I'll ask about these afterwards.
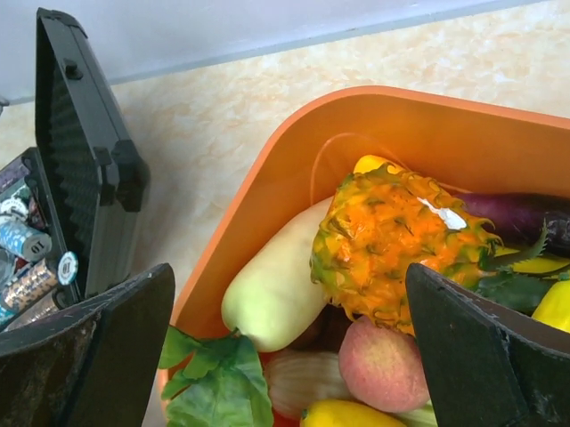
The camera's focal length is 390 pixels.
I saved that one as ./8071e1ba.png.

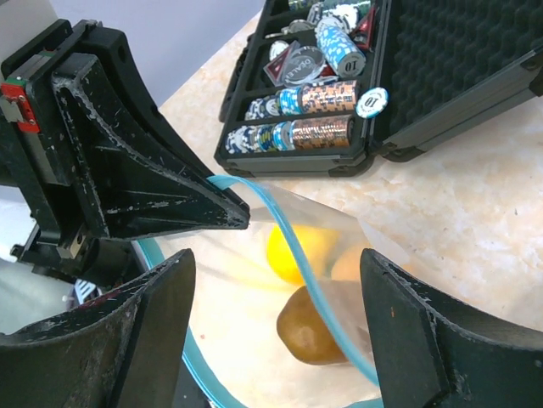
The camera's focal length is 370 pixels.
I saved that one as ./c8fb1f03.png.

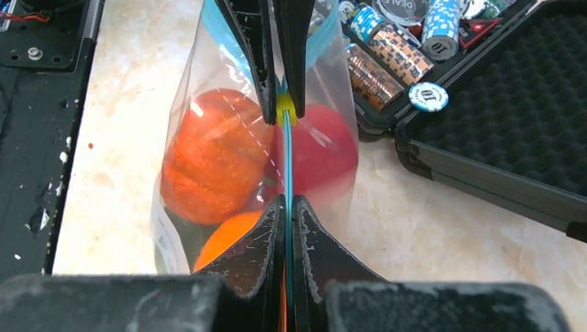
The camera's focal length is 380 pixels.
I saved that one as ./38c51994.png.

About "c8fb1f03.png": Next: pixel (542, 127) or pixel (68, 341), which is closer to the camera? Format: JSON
{"result": "pixel (68, 341)"}
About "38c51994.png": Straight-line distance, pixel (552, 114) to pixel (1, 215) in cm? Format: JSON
{"result_cm": 51.3}
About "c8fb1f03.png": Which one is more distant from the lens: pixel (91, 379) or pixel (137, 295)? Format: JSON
{"result": "pixel (137, 295)"}
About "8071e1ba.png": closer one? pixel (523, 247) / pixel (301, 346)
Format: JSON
{"result": "pixel (523, 247)"}
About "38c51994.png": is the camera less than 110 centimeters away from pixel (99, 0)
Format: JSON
{"result": true}
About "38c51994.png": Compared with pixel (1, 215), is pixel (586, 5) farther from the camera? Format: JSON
{"result": true}
